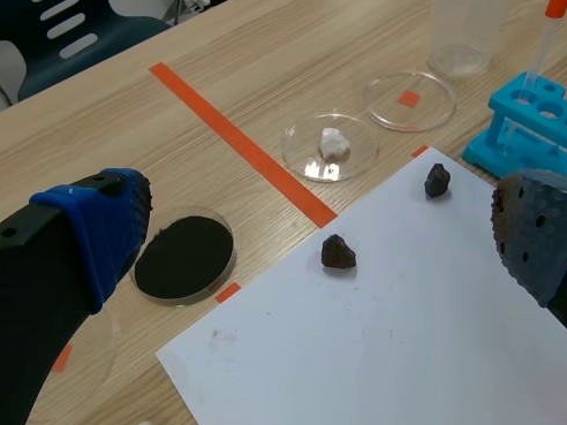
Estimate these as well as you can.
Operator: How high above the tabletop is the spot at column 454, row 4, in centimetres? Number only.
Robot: 8.3
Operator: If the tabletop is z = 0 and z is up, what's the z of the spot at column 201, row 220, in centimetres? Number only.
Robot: 0.0
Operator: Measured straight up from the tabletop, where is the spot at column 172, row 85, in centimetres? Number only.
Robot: 0.0
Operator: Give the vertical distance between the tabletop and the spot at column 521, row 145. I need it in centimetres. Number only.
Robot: 1.9
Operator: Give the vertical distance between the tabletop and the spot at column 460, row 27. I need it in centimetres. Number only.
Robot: 5.8
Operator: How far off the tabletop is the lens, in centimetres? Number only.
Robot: 31.3
